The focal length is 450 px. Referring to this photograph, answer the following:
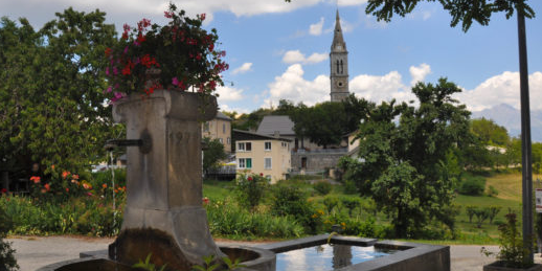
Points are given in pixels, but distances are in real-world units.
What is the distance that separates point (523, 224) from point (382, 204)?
1516 cm

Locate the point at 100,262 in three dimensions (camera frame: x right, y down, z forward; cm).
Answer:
(-174, 130, 456)

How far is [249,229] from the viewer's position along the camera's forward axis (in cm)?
1306

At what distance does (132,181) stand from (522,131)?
21.3ft

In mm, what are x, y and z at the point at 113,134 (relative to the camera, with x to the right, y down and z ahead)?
(-6498, -40, 18393)

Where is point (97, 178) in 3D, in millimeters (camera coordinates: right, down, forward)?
(-7079, 1756, 18216)

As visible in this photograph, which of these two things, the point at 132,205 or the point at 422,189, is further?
the point at 422,189

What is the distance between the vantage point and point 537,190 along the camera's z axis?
10.9 m

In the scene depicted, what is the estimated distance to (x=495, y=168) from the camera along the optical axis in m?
76.1

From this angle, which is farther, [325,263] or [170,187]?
[325,263]

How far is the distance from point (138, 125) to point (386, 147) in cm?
1881

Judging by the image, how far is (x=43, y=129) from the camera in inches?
649

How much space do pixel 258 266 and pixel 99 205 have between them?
10.6 m

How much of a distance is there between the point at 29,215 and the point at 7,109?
5868mm

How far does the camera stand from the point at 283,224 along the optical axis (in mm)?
13227

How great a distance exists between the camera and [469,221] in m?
40.3

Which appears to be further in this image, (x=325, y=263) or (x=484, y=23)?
(x=325, y=263)

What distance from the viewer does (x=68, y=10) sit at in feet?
63.9

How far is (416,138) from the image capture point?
22290 mm

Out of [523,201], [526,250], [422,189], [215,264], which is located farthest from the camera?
[422,189]

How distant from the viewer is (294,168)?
7149cm

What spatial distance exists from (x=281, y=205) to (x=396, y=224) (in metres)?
9.84

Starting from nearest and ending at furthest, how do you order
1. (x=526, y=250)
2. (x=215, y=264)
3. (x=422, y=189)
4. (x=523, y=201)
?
1. (x=215, y=264)
2. (x=526, y=250)
3. (x=523, y=201)
4. (x=422, y=189)
